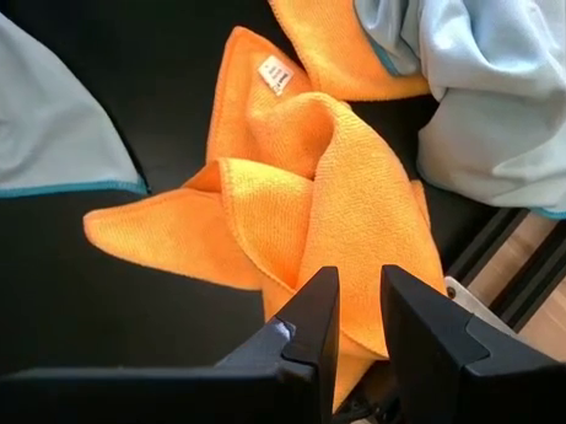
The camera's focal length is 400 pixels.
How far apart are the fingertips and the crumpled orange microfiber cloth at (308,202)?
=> Around 130 mm to the crumpled orange microfiber cloth at (308,202).
